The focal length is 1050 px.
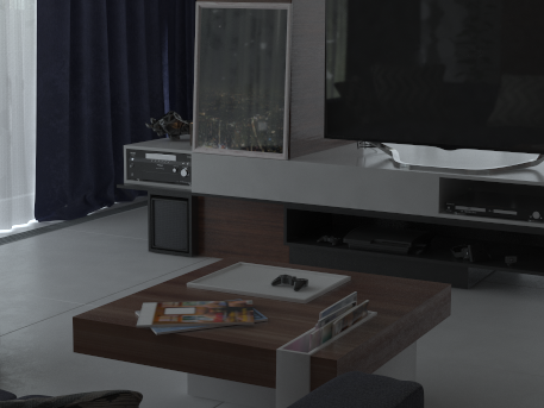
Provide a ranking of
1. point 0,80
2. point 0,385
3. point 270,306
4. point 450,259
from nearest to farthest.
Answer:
point 270,306
point 0,385
point 450,259
point 0,80

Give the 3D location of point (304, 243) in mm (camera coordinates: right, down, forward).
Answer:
(148, 176, 4787)

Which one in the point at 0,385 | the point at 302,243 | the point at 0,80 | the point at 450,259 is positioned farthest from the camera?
the point at 0,80

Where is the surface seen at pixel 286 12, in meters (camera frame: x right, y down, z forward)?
(0.06, -0.86, 4.68)

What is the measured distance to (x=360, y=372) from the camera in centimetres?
201

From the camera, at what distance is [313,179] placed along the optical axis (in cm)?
469

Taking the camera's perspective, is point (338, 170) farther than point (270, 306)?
Yes

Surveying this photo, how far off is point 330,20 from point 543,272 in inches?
58.9

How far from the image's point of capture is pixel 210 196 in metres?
4.98

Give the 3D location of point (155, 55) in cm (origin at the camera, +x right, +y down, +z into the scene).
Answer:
(-72, -93, 663)

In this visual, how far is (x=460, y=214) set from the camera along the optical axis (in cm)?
439

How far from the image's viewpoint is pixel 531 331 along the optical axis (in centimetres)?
388

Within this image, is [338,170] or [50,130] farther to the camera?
[50,130]

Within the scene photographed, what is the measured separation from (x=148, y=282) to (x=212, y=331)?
187cm

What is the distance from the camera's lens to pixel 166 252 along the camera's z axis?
515cm

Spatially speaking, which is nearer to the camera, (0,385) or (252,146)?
(0,385)

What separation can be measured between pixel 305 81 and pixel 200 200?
0.77 m

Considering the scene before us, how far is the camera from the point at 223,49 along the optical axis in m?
4.86

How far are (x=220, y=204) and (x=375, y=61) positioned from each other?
3.31ft

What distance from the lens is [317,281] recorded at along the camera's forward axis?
328cm

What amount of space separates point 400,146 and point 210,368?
269 cm

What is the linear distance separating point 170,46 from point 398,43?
2.46 meters

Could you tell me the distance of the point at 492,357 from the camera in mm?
3604
